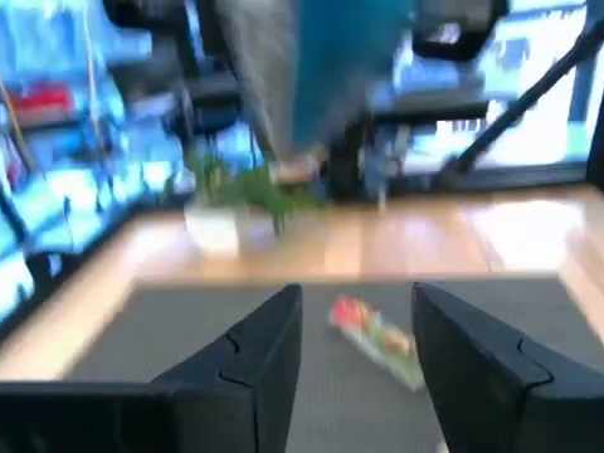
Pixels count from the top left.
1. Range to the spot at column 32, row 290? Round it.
Maybe 52 cm.
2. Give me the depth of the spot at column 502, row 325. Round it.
About 8 cm from the camera.
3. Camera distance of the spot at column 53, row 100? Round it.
About 204 cm.
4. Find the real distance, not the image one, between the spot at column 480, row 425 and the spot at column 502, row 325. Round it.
roughly 2 cm
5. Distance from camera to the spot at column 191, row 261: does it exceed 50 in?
No.
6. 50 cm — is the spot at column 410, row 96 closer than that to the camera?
No.
